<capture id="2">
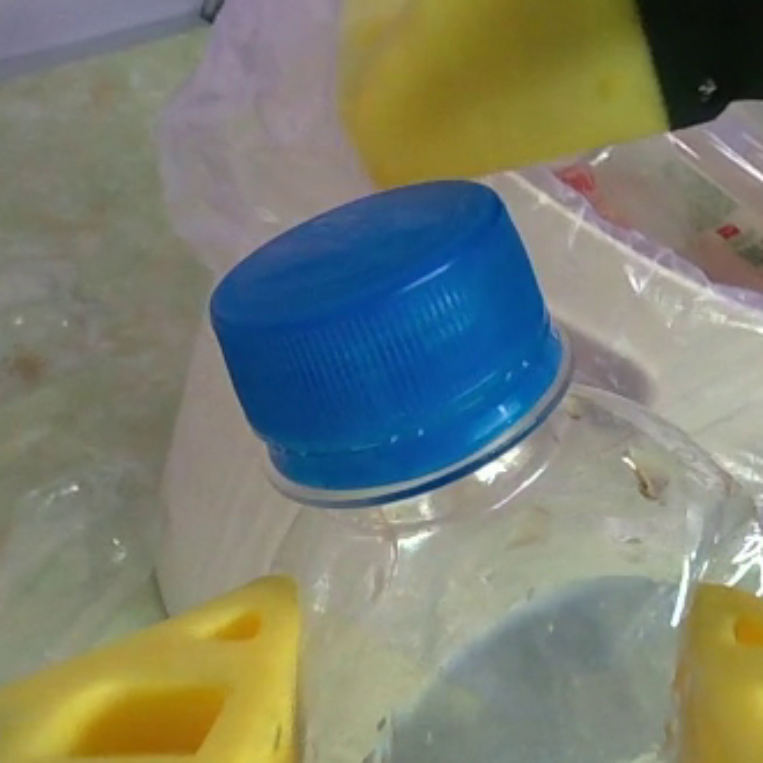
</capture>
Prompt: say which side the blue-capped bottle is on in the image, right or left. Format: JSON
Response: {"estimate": "right"}

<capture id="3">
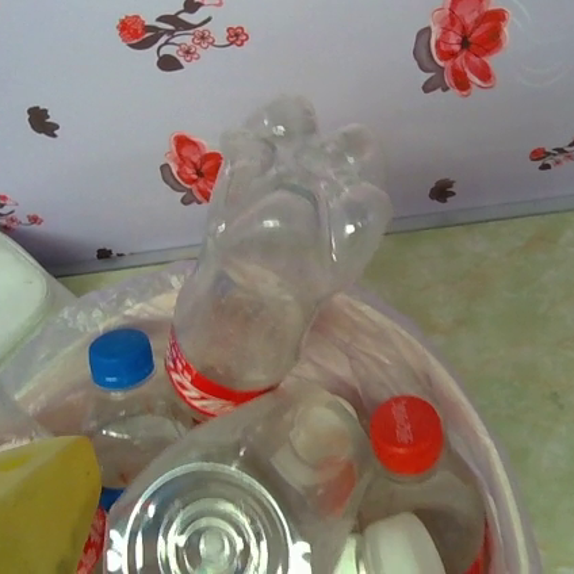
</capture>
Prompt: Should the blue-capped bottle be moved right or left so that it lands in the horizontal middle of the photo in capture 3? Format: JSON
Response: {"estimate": "right"}

